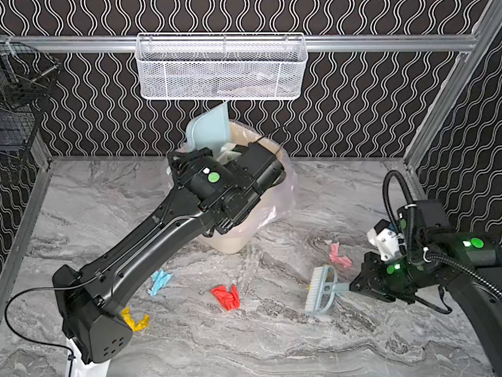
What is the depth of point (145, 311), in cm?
91.7
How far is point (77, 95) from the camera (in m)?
1.09
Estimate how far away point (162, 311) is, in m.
0.92
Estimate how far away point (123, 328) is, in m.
0.50
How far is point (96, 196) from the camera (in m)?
1.13
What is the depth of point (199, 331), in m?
0.89
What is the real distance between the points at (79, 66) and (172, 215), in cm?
71.6
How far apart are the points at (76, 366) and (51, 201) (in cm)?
68.7
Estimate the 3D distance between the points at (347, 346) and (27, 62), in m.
1.06
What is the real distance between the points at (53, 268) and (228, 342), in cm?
48.4
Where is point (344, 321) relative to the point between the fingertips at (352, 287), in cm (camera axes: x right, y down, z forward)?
3.9, 11.3, 14.8
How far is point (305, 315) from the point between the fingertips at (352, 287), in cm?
19.4
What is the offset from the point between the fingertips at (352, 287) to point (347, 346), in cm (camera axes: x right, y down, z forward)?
3.4, 16.0, 11.6
